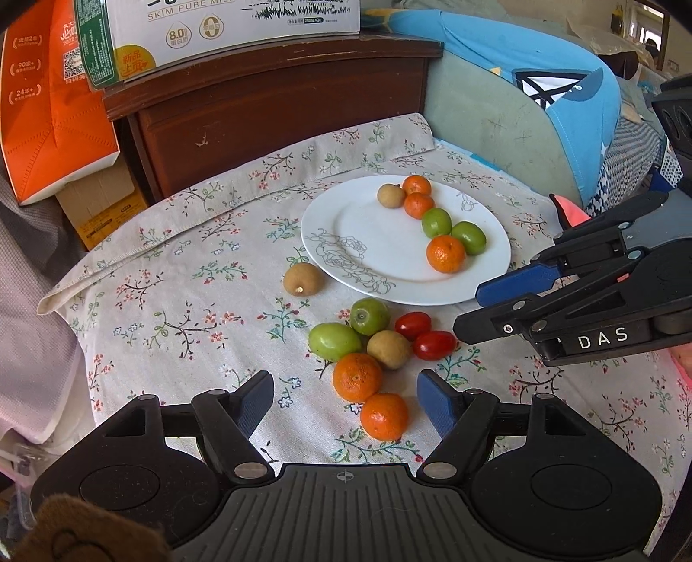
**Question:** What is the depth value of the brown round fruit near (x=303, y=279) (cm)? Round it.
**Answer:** About 25cm from the camera.

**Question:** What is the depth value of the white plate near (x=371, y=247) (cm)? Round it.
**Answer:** About 30cm from the camera.

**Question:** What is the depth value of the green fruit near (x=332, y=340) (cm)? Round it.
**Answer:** About 21cm from the camera.

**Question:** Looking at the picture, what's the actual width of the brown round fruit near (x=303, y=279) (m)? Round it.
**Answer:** It measures about 0.03m.

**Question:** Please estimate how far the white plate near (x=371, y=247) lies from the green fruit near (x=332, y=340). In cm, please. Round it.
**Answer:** Estimated: 12cm.

